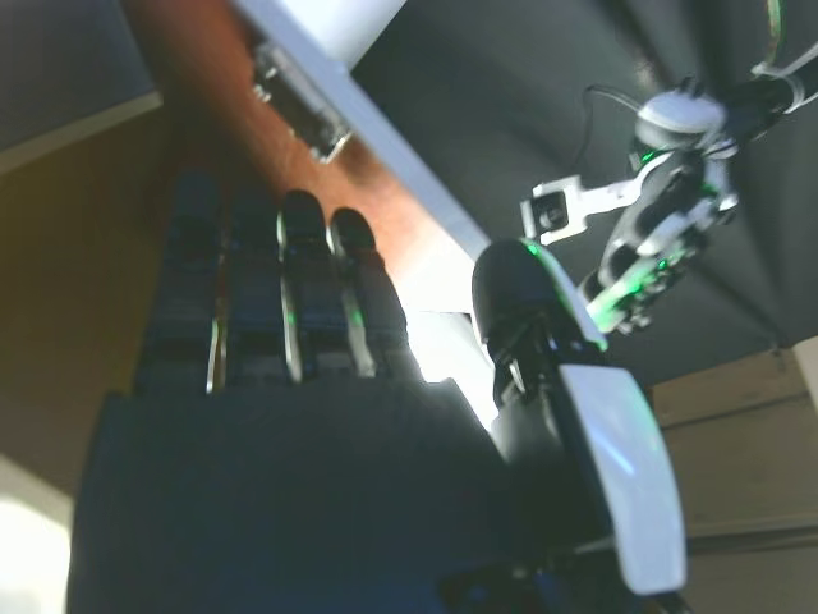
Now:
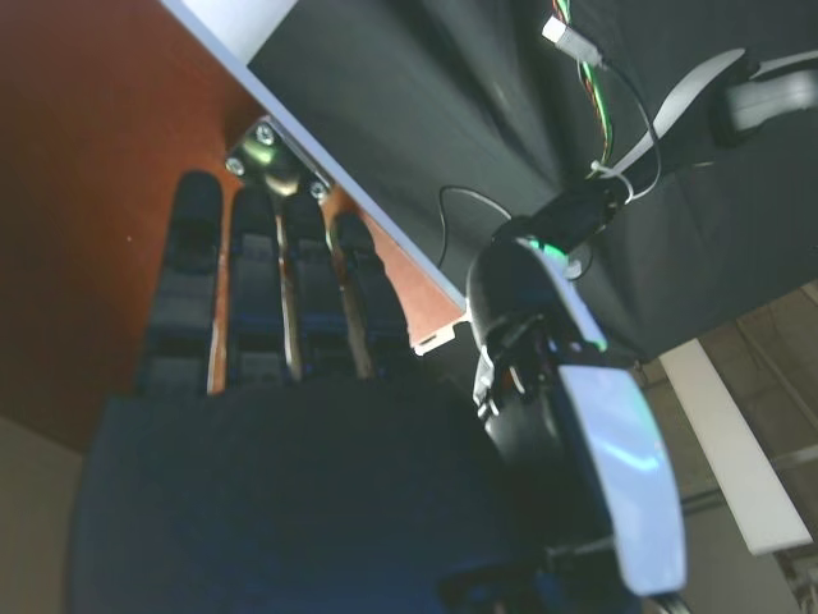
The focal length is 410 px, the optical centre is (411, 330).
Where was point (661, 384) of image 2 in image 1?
[795, 401]
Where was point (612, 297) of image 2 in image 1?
[754, 265]
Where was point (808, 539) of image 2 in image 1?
out of view
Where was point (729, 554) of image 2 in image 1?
out of view
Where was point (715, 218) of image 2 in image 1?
out of view
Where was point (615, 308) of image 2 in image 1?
[755, 279]
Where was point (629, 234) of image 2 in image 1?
[783, 193]
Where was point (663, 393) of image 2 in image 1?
[796, 411]
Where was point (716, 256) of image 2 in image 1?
out of view
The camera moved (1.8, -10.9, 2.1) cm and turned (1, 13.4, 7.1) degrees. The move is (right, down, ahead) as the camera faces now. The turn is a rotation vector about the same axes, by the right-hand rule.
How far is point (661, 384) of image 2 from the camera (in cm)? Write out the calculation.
Match in image 1: (795, 401)
Lens distortion: too large to triangulate
Estimated depth ≈ 195.7 cm
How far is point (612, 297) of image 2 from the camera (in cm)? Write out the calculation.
Match in image 1: (754, 265)
Lens distortion: too large to triangulate
Estimated depth ≈ 86.5 cm
